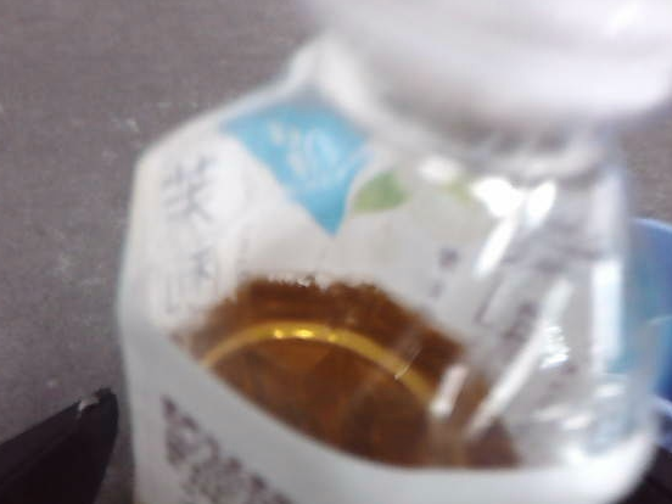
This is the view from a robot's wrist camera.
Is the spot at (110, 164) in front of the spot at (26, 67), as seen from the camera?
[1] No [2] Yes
[2] Yes
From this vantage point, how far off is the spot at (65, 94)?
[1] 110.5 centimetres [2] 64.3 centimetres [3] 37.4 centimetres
[3] 37.4 centimetres
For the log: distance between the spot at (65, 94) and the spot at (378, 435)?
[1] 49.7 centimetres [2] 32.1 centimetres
[2] 32.1 centimetres
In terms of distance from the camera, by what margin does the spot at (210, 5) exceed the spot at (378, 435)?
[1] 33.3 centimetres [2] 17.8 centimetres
[1] 33.3 centimetres
